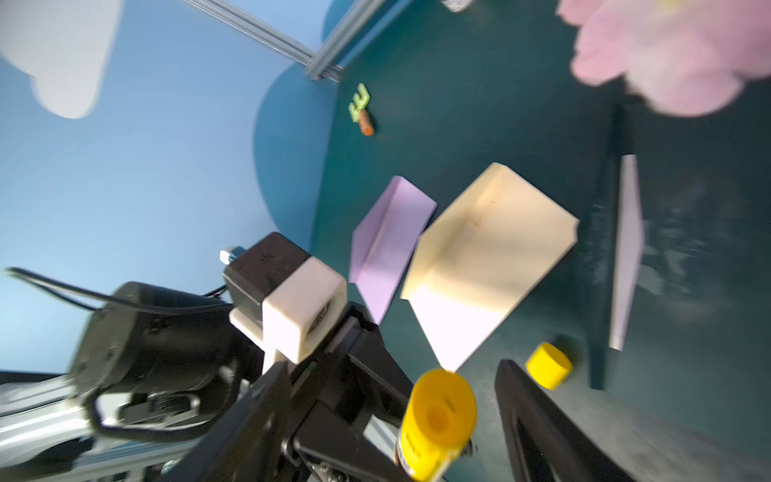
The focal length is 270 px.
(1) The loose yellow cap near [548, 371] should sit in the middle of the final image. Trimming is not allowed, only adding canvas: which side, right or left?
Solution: right
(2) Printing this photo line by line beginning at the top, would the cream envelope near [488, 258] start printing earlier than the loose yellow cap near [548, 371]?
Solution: yes
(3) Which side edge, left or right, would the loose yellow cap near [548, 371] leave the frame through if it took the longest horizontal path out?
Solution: left
